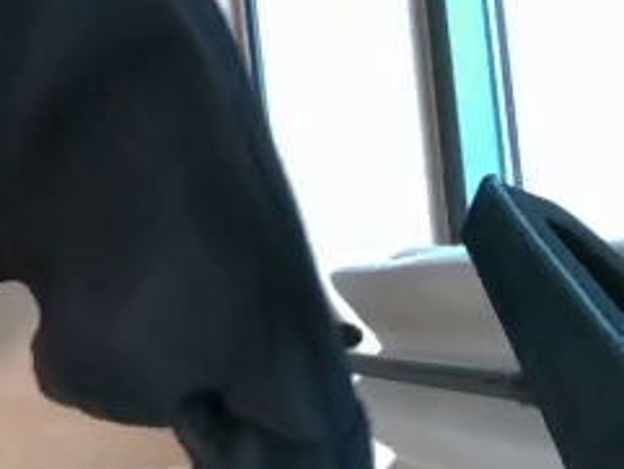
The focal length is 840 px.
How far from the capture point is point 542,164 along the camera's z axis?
146.7 cm

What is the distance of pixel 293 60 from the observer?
138.4 centimetres

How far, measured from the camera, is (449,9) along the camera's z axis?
4.639ft

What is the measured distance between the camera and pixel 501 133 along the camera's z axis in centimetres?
143.1

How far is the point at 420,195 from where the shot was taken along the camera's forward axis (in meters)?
1.436
